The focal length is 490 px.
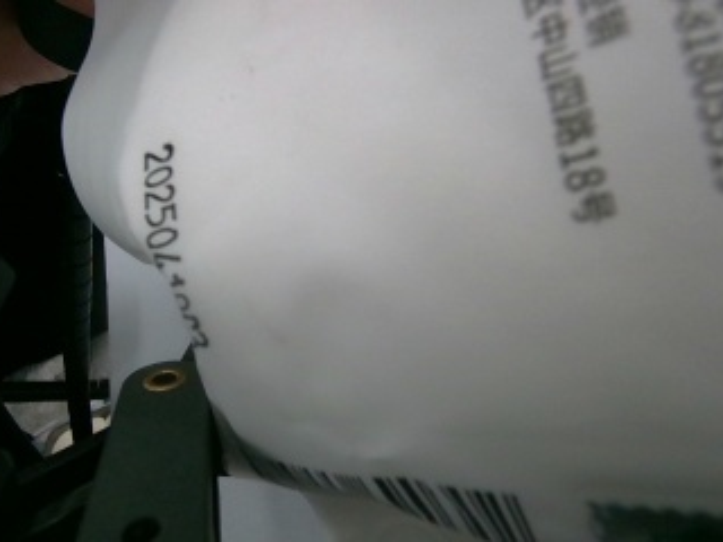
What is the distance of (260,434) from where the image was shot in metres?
0.079

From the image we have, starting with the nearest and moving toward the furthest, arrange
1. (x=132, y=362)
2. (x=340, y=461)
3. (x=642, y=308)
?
(x=642, y=308) → (x=340, y=461) → (x=132, y=362)

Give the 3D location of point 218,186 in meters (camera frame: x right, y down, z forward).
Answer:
(-0.021, -0.013, 0.072)

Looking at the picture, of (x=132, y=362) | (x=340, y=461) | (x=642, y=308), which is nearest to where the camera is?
(x=642, y=308)

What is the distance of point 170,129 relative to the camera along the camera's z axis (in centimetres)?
7.6

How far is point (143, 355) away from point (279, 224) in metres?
0.224

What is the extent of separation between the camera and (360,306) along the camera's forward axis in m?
0.064

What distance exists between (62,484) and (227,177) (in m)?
0.052

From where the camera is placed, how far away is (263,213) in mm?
69

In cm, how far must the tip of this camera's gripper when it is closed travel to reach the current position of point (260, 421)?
4.3

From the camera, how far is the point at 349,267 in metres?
0.064

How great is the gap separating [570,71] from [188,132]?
53 mm

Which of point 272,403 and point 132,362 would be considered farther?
point 132,362

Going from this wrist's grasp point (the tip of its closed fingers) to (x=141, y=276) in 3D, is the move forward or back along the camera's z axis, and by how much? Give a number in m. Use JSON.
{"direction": "forward", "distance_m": 0.189}

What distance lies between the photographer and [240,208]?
0.070m

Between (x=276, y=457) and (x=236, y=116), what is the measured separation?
54mm

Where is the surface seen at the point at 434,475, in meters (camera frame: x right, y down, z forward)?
(0.010, 0.028, 0.067)

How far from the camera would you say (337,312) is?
6.6 cm

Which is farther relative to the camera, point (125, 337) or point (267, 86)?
point (125, 337)

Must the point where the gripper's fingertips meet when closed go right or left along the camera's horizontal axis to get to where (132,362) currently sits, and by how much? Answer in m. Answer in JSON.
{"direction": "left", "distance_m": 0.127}

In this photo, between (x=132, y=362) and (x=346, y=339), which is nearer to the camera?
(x=346, y=339)

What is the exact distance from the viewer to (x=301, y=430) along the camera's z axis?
0.075 metres

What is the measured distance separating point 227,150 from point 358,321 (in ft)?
0.105

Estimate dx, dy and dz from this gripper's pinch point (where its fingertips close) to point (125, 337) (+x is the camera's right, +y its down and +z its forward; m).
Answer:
(-0.138, 0.032, 0.161)

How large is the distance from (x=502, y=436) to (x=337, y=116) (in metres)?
0.045

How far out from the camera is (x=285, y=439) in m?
0.077

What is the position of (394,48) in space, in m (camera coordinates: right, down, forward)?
(0.004, -0.027, 0.061)
